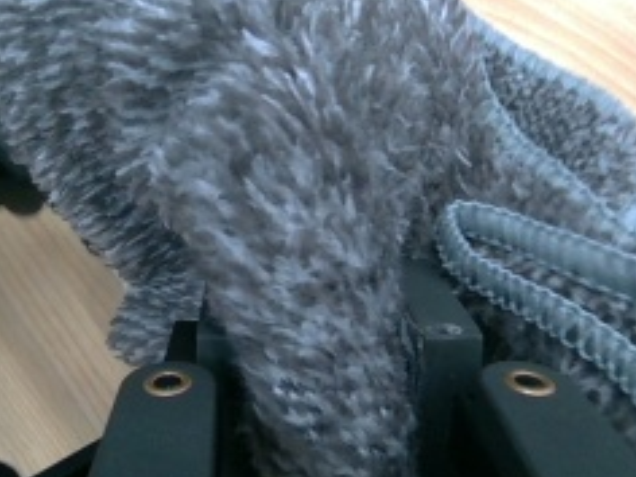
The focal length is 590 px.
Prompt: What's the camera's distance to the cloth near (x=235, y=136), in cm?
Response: approx. 7.8 centimetres

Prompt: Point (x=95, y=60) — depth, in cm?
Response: approx. 8.4 centimetres

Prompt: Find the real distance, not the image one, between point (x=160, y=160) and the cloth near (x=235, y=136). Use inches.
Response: approx. 0.5 inches

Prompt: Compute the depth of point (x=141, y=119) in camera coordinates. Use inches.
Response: approx. 3.3 inches

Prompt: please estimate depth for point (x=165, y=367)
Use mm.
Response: approx. 74 millimetres

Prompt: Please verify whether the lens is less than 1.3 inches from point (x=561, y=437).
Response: no

